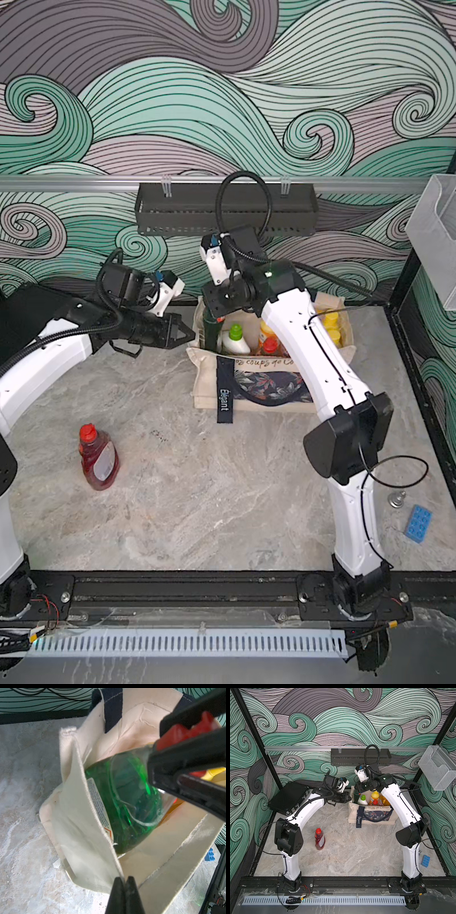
Query: How far is it from the surface at <136, 896> over to the surface at <29, 811> (metres)? A rough figure will do.
Result: 0.29 m.
Query: How far is it from the surface at <156, 697> over to the surface at <49, 905> (metres)? A rough figure will do.
Result: 0.39 m.
Query: How far is it from the surface at <220, 904> over to the surface at <165, 720> (metres)? A rough figure will do.
Result: 0.67 m.
Query: Say the depth of the surface at <136, 896>. (in metres) A rough figure will do.
Result: 0.07 m.
Query: camera to the surface at <165, 720> distance pls
(in metres) A rough figure will do.
Result: 0.09 m.
Query: Is the surface at <29, 811> nearer than 0.2 m to the camera or not?
Result: No.
